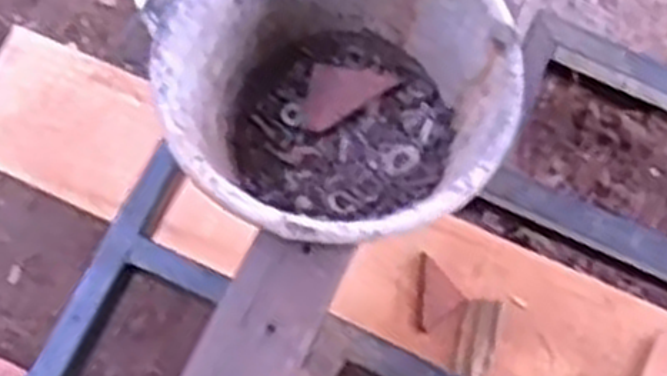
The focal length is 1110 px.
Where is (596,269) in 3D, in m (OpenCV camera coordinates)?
(0.373, 0.115, 1.573)

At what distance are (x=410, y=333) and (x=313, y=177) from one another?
1.325 feet

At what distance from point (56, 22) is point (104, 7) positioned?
0.262 feet

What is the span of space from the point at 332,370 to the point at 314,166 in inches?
12.62

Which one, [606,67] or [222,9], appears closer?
[222,9]

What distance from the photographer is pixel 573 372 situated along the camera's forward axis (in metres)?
1.353

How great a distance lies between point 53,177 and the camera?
1397 millimetres

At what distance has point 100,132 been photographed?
1415 mm

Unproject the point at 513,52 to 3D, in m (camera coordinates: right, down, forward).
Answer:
(0.140, -0.106, 0.861)

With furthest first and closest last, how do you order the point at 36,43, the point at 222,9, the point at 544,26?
the point at 544,26 → the point at 36,43 → the point at 222,9

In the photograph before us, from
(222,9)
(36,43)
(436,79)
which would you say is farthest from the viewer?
(36,43)

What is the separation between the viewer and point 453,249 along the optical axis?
1.366 meters

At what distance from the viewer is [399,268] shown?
4.450ft

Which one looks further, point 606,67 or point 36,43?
point 606,67

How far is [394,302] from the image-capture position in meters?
1.351

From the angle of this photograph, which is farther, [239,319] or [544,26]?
[544,26]

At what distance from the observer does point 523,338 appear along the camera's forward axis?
1361 mm

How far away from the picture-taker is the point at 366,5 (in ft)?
3.231

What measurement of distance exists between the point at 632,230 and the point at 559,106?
36.2 centimetres

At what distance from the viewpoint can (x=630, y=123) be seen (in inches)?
67.60

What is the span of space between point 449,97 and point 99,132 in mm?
575

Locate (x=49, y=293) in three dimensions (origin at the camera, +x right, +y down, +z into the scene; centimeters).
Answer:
(-42.5, 15.8, 167.3)

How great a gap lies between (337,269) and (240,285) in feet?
0.295
